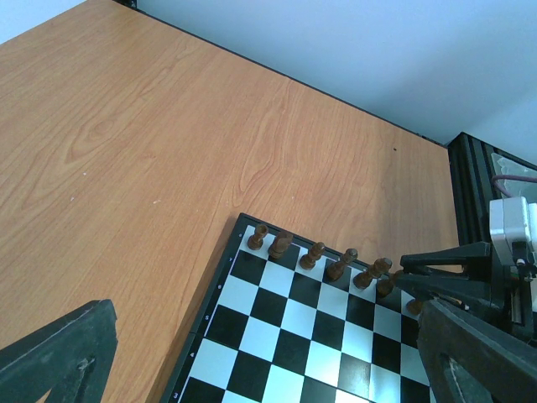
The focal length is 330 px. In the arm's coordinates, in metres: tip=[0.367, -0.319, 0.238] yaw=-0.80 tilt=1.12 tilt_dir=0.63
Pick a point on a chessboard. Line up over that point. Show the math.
Chessboard: at (280, 333)
Where the gripper would land: below the image
Gap right in the image ≈ 0.072 m
Gap up in the image ≈ 0.063 m
Image right, in the arm's axes = (cos(yaw), sin(yaw)) = (cos(-0.80), sin(-0.80)) = (0.697, -0.717)
Image up, in the arm's axes = (-sin(yaw), cos(yaw)) = (0.717, 0.697)
Move = gap right · image right + gap up · image up = 0.072 · (0.697, -0.717) + 0.063 · (0.717, 0.697) = (0.095, -0.008) m
Target = tip + move = (0.367, -0.319) + (0.095, -0.008) = (0.462, -0.327) m
Length of the move = √(0.095² + (-0.008)²) = 0.095 m
Lined up before moving (within 0.02 m)? 0.095 ≥ 0.02, so no
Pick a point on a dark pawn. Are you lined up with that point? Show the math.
Dark pawn: at (334, 270)
Where the gripper would land: below the image
Gap right in the image ≈ 0.130 m
Gap up in the image ≈ 0.129 m
Image right, in the arm's axes = (cos(yaw), sin(yaw)) = (cos(-0.80), sin(-0.80)) = (0.697, -0.717)
Image up, in the arm's axes = (-sin(yaw), cos(yaw)) = (0.717, 0.697)
Move = gap right · image right + gap up · image up = 0.130 · (0.697, -0.717) + 0.129 · (0.717, 0.697) = (0.183, -0.003) m
Target = tip + move = (0.367, -0.319) + (0.183, -0.003) = (0.550, -0.322) m
Length of the move = √(0.183² + (-0.003)²) = 0.183 m
Lined up (within 0.02 m)? 0.183 ≥ 0.02, so no
